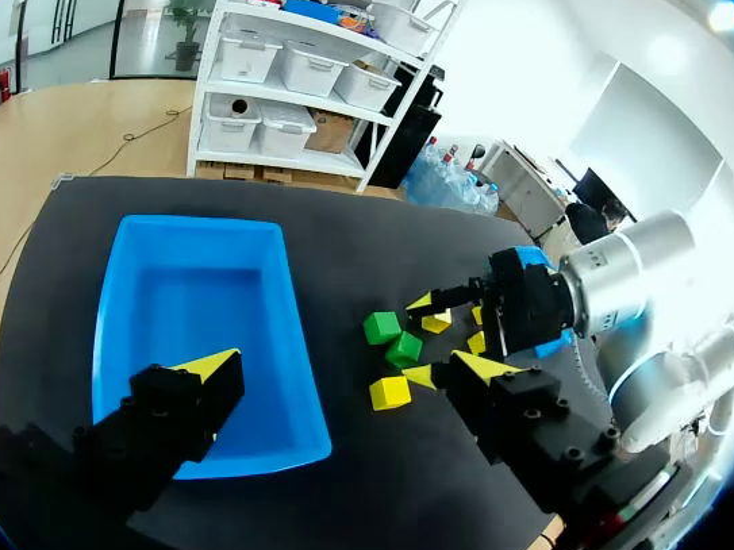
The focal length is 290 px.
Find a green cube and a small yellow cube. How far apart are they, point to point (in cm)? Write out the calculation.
Green cube: pixel (380, 326), depth ≈ 31.1 cm
Small yellow cube: pixel (476, 345), depth ≈ 36.8 cm
Offset in the image plane ≈ 16.1 cm
Depth offset = 36.8 - 31.1 = 5.7 cm
Distance = √(offset in the image plane² + depth offset²) = √(16.1² + 5.7²) = 17.1 cm
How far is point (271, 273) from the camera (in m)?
0.284
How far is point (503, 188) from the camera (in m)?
2.749
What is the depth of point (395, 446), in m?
0.243
